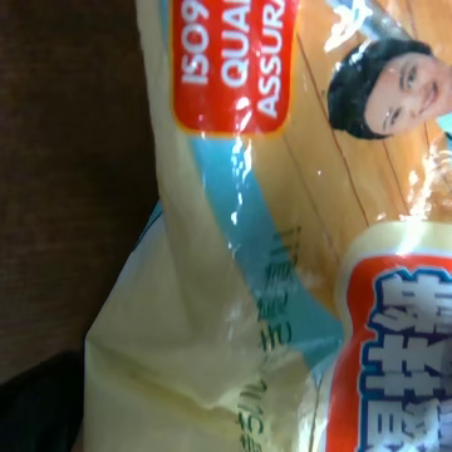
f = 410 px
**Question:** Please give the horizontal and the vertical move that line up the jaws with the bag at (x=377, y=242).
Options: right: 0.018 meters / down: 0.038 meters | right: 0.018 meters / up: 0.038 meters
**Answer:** right: 0.018 meters / up: 0.038 meters

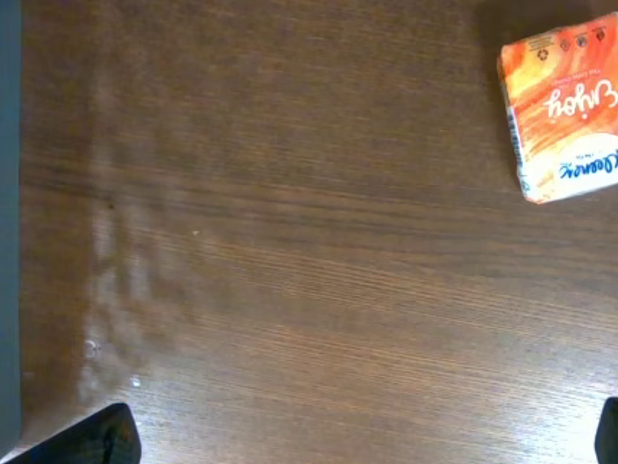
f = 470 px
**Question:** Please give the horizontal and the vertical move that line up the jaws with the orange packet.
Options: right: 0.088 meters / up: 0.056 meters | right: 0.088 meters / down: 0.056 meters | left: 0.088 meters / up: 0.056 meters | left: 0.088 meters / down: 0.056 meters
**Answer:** right: 0.088 meters / up: 0.056 meters

